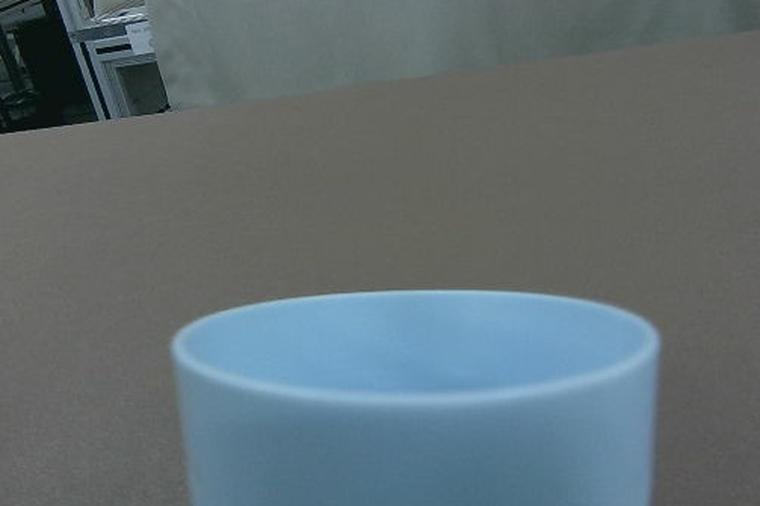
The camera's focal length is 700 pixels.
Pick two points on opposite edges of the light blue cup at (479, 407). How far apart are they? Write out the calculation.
True size: about 12.5 cm
Edges: (180, 407), (653, 407)
Apparent size = 653 - 180 = 473 px
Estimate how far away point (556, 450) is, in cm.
15.9
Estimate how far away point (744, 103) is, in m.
0.361
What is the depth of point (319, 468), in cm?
13.5
